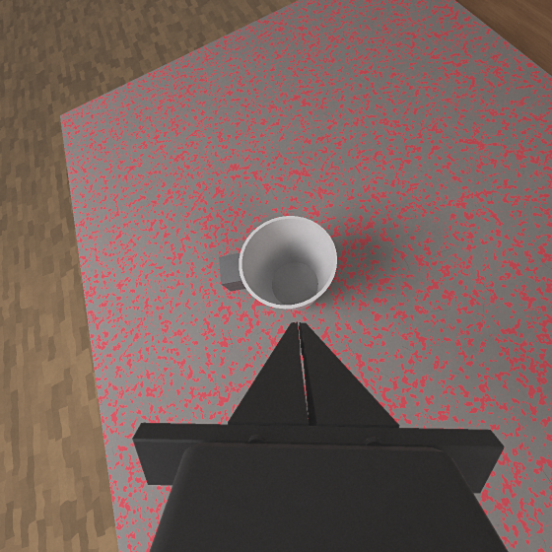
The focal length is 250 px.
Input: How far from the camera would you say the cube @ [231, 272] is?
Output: 286 millimeters
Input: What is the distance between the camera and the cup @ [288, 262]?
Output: 309 millimeters
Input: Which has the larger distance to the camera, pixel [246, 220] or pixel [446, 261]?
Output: Pixel [246, 220]
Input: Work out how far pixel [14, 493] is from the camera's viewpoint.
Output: 1044 millimeters
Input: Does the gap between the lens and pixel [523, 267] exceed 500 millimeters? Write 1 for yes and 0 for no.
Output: 0
